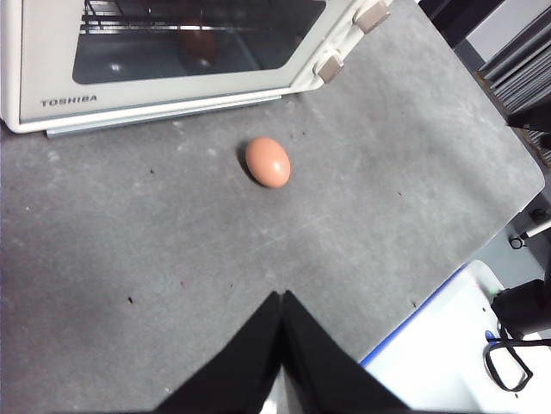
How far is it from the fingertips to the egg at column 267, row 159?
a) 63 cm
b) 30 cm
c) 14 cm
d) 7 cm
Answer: b)
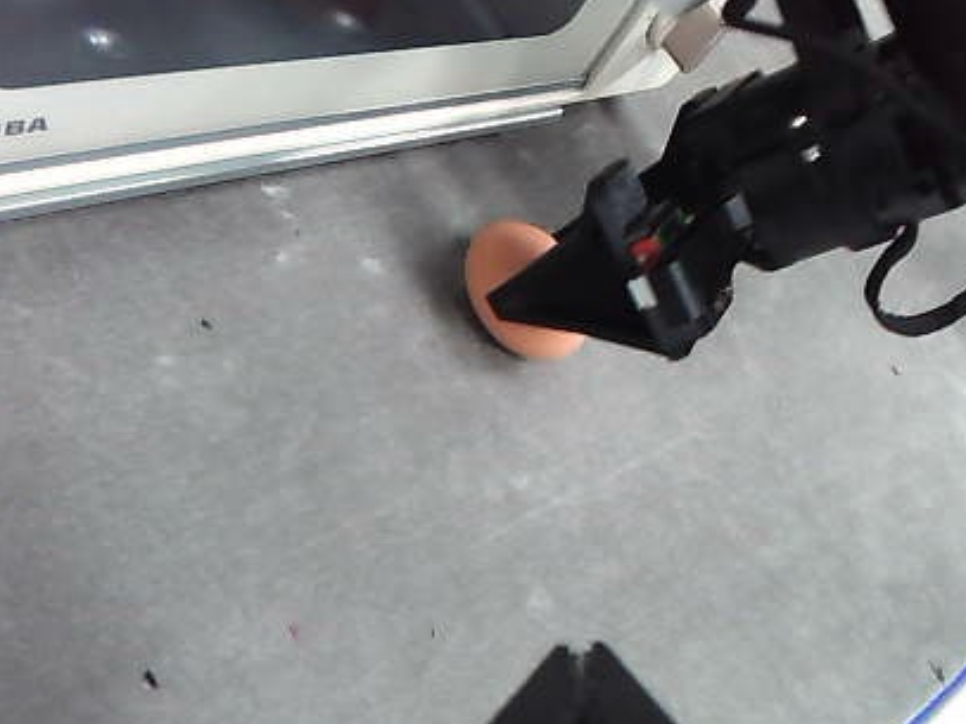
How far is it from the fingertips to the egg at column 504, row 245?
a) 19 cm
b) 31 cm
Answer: b)
